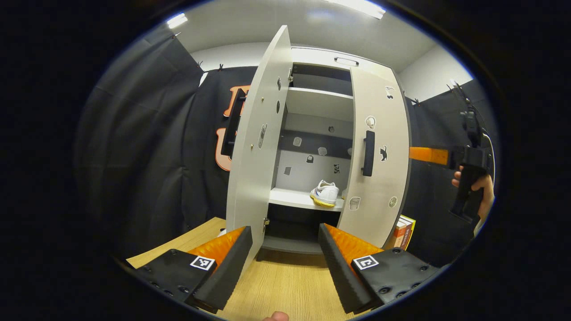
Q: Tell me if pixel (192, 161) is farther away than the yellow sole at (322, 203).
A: yes
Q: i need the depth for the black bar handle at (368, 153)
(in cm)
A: The black bar handle at (368, 153) sits about 36.1 centimetres away.
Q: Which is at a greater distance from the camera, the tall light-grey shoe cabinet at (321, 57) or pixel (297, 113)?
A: Farther: pixel (297, 113)
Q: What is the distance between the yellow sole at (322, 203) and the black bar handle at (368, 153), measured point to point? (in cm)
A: Somewhere around 21.6 centimetres.
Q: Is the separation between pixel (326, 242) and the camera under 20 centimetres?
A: yes
